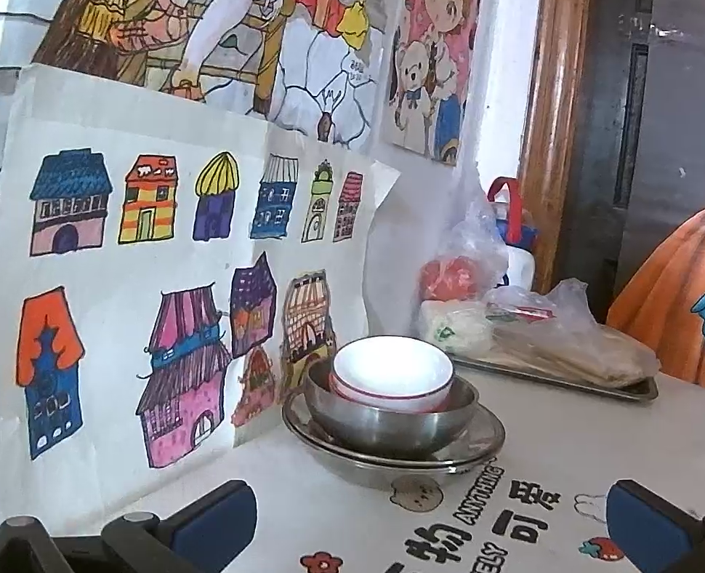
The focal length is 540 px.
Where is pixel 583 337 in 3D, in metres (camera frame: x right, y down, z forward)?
(0.271, 0.056, 0.597)

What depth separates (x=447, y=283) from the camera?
66.6 centimetres

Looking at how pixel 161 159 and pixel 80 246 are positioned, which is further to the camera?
pixel 161 159

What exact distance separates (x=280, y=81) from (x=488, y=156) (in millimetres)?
513

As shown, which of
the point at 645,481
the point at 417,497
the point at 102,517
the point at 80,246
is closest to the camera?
the point at 80,246

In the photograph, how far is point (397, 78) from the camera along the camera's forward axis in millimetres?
517

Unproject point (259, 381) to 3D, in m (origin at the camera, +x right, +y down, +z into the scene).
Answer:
(-0.070, 0.069, 0.397)

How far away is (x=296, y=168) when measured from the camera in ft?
1.330

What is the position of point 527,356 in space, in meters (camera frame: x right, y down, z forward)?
(0.203, 0.080, 0.608)

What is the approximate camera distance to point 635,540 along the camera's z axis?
0.104 m

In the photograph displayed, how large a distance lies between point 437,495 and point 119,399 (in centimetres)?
21.6

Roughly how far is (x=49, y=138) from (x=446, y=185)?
0.570m

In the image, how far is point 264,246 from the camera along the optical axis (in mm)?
386

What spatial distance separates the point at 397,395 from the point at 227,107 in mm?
218

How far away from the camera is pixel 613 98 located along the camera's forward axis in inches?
35.60

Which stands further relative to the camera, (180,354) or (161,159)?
(180,354)

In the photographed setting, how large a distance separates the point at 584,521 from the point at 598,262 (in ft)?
2.414

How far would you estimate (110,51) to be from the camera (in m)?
0.236

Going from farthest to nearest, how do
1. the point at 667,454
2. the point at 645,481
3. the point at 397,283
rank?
the point at 397,283 → the point at 667,454 → the point at 645,481

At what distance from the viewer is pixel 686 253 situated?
87.3cm

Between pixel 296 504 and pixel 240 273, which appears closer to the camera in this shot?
pixel 296 504

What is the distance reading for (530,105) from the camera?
76.4 centimetres

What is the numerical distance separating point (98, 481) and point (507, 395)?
417 mm
